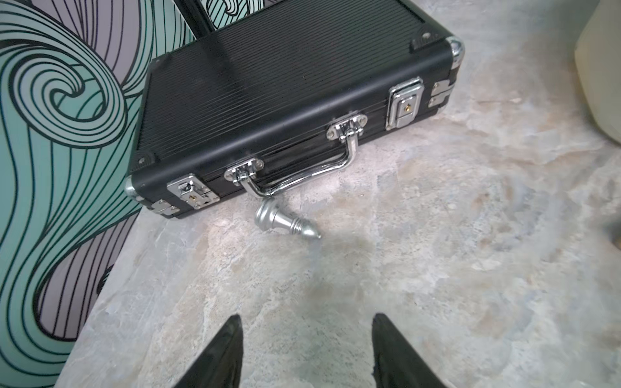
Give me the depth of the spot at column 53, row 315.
Roughly 0.233 m.

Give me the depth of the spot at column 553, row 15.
Roughly 0.233 m.

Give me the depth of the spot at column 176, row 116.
Roughly 0.218 m.

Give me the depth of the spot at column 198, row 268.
Roughly 0.207 m.

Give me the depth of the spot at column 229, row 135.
Roughly 0.182 m.

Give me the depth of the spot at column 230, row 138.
Roughly 0.181 m.

